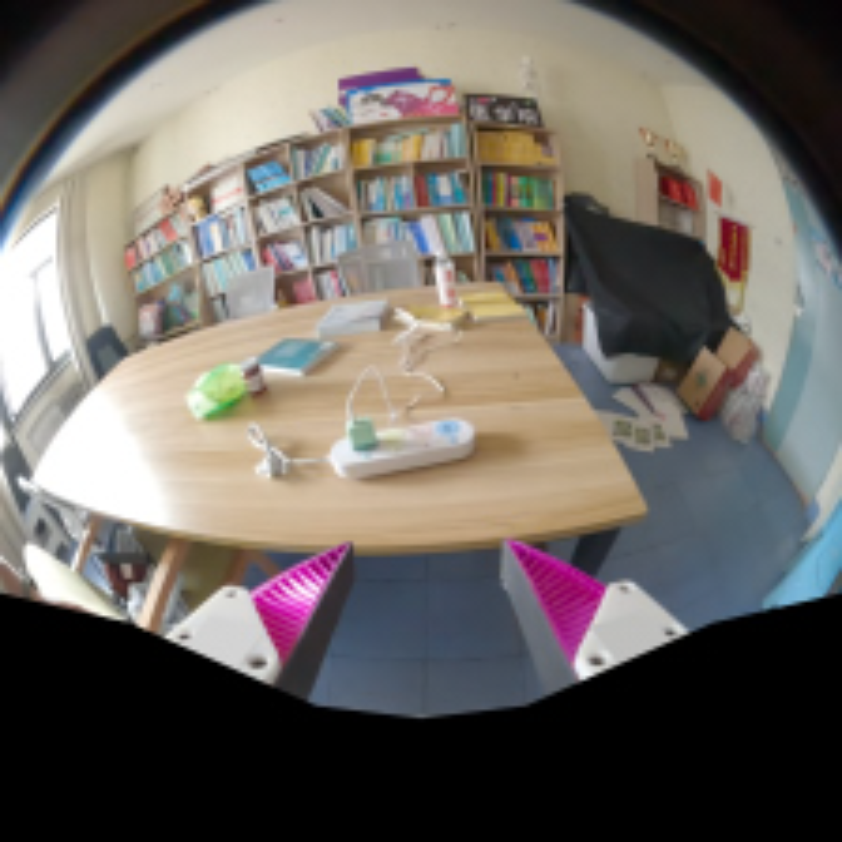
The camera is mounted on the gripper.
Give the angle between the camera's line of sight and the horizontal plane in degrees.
38
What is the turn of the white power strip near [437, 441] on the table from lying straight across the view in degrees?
8
